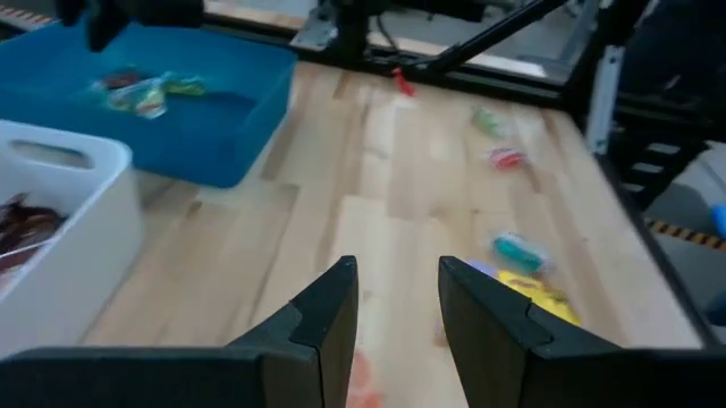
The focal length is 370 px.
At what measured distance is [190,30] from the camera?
429 millimetres

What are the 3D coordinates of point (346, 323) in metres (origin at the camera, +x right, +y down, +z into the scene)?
(-0.004, 0.026, 0.082)

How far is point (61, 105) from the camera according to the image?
30.3 centimetres

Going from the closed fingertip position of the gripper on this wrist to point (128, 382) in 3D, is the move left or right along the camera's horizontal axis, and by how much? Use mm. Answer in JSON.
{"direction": "left", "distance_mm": 34}

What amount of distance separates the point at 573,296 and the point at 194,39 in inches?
19.29

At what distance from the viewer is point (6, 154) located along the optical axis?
0.261 meters

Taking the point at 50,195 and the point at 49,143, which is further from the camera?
the point at 50,195

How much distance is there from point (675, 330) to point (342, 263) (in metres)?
0.355

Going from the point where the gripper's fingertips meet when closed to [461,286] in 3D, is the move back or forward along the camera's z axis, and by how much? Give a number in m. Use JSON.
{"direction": "back", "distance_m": 0.024}

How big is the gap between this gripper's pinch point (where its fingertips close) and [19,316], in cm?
19.4

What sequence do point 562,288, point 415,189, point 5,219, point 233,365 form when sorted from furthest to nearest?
point 415,189
point 562,288
point 5,219
point 233,365

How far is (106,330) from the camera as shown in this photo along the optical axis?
239mm

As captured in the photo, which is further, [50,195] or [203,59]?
[203,59]

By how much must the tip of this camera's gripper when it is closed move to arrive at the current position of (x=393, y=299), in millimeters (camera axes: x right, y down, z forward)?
(11, 54, 180)

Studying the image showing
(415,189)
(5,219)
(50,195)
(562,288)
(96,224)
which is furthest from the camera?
(415,189)

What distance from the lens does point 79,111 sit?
11.95 inches

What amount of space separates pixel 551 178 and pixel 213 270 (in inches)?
15.30

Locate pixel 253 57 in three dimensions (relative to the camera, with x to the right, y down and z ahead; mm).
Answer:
(-134, -179, 435)

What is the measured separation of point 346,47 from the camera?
552 mm

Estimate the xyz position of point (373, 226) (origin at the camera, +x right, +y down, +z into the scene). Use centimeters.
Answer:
(0.7, 1.7, 34.2)

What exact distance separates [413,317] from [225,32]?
52.8 centimetres

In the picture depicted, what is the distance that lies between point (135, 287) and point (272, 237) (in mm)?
106

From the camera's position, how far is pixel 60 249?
193mm

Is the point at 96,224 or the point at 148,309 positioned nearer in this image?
the point at 96,224

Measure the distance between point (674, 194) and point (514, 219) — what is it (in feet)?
7.117

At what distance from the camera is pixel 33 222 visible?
0.252 metres

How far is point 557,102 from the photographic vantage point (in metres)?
0.581
